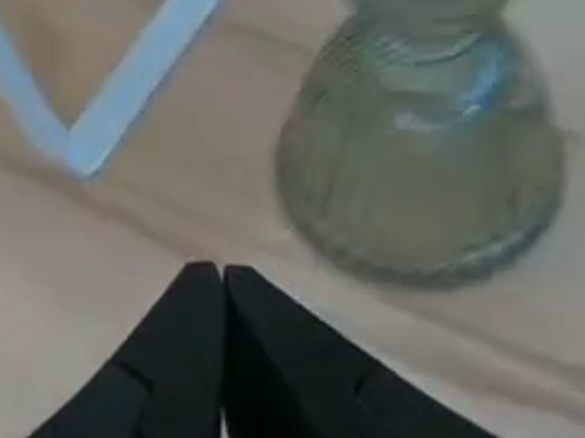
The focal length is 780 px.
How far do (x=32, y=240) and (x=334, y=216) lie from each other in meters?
0.083

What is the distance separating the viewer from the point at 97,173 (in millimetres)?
218

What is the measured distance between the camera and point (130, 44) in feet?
0.780

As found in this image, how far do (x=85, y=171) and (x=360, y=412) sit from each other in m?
0.167

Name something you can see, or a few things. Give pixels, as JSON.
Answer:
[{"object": "green glass holder", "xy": [427, 51]}]

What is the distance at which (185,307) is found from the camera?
0.087 metres

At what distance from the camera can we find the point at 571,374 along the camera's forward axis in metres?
0.188

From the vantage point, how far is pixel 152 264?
8.07 inches

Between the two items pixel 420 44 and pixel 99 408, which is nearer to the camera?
pixel 99 408

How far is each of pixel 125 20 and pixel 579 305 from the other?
15.1 cm

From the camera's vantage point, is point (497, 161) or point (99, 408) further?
point (497, 161)

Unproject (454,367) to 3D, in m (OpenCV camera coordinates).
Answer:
(0.035, 0.033, 0.190)

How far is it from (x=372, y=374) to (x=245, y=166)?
0.146 metres

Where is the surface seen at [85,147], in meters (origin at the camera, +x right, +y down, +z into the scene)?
(-0.061, -0.021, 0.222)

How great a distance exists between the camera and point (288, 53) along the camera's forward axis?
231 millimetres

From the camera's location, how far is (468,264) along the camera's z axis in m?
0.194

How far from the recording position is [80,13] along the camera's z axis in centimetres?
24.6

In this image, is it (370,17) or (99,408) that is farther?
(370,17)
